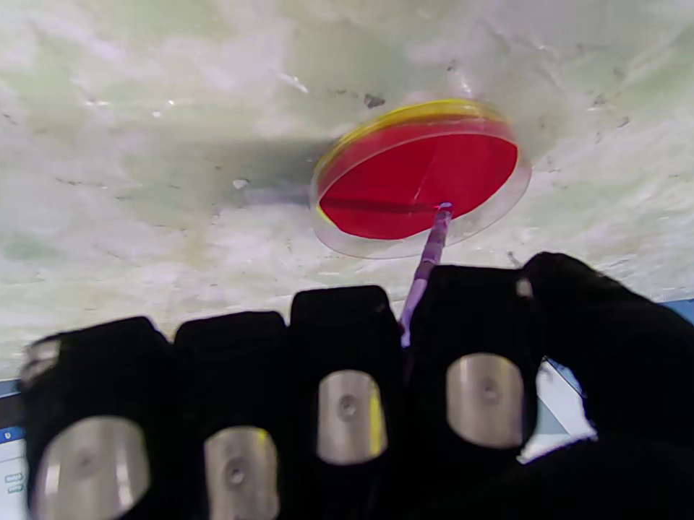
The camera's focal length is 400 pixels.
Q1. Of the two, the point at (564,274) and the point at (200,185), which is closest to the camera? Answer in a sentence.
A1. The nearer one is the point at (564,274).

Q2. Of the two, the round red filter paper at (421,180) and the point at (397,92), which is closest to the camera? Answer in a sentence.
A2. The nearer one is the point at (397,92).

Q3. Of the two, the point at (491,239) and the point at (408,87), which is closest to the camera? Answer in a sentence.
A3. The nearer one is the point at (408,87).

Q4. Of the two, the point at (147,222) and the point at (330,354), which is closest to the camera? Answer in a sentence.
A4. The nearer one is the point at (330,354).

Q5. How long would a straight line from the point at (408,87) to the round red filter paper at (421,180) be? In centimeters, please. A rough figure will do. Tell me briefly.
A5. approx 4 cm

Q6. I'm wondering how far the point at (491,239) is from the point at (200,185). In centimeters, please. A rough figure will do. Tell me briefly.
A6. About 17 cm, straight-line.

